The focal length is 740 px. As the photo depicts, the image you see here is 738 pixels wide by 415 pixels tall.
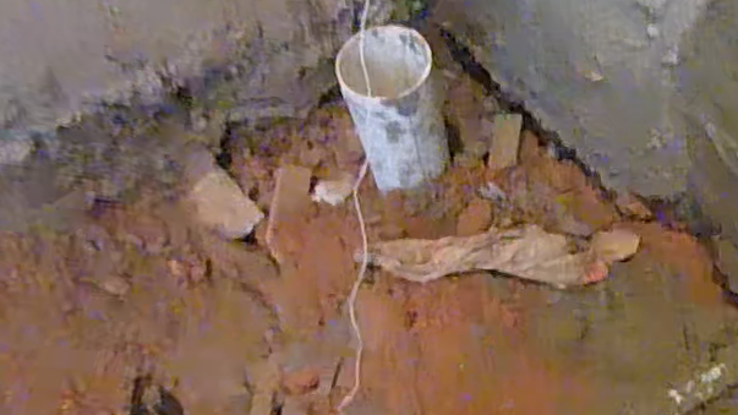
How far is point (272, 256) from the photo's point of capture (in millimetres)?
883

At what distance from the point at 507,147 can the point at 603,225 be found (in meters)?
0.151

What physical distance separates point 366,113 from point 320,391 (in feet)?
0.916

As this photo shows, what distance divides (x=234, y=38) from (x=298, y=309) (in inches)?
11.44

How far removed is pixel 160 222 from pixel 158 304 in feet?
0.308

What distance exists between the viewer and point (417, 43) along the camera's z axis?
72.8 cm

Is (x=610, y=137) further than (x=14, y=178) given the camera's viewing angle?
No

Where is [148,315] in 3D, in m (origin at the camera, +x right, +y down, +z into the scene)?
(-0.225, 0.115, 0.856)

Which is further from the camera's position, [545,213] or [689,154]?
[545,213]

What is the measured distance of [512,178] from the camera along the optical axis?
0.822 metres

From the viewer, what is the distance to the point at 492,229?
0.745 metres

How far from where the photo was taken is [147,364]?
82.6 centimetres

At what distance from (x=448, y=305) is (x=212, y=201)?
32.1 cm

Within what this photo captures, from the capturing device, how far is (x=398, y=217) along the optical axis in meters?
0.784

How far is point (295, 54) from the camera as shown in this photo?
0.847 meters

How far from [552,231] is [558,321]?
0.328ft

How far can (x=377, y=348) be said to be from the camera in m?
0.714

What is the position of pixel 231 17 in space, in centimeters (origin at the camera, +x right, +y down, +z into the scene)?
(-13.1, -19.2, 79.0)

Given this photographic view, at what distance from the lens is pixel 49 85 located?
0.746 m

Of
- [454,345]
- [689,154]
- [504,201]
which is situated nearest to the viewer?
[689,154]

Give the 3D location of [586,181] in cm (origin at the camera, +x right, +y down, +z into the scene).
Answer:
(24.6, -2.9, 80.2)

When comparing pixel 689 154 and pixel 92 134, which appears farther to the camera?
pixel 92 134

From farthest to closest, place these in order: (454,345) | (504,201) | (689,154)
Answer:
1. (504,201)
2. (454,345)
3. (689,154)
